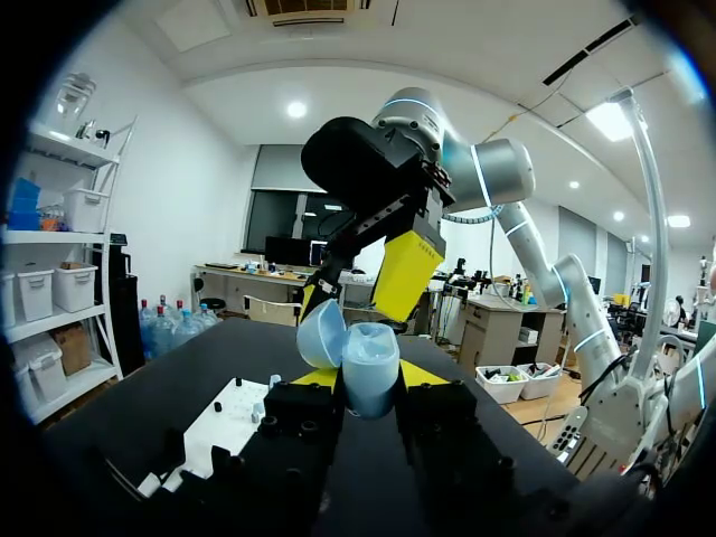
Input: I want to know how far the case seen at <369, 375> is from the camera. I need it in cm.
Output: about 10.3 centimetres
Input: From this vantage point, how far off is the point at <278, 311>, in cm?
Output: about 144.9 centimetres
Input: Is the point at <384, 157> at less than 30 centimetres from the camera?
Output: yes
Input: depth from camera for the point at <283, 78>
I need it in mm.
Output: about 1393 millimetres
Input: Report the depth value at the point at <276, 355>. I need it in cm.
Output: about 48.4 centimetres
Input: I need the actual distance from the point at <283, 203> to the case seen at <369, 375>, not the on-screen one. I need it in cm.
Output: about 335.0 centimetres
